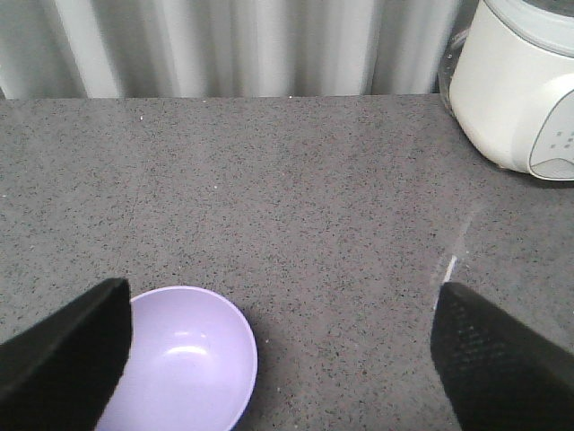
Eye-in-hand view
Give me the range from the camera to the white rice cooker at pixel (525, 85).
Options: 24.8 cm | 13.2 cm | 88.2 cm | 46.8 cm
46.8 cm
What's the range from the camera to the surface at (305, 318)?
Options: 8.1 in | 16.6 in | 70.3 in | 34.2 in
16.6 in
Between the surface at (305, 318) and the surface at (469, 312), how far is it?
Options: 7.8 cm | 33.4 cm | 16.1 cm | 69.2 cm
33.4 cm
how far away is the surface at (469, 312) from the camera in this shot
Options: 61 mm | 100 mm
100 mm
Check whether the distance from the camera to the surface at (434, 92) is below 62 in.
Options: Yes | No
Yes
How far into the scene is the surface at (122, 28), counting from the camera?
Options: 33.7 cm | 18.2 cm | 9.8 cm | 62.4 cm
62.4 cm
